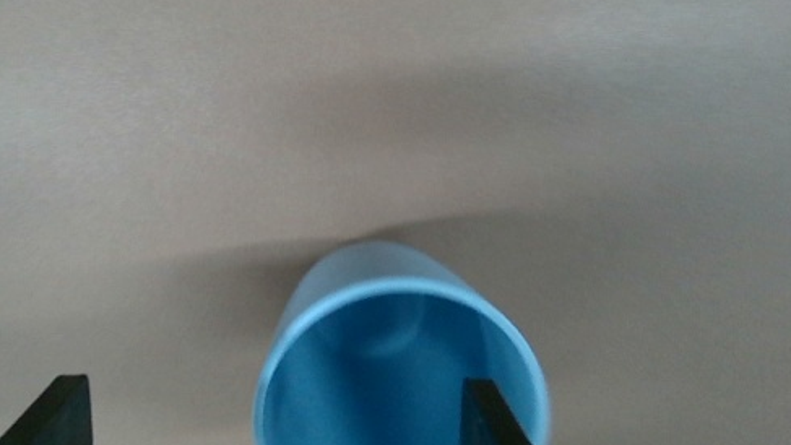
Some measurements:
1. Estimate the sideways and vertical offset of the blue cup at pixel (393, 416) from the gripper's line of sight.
Translate 38 mm to the right and 28 mm down.
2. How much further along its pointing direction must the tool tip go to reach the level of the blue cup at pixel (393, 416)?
Estimated 57 mm.
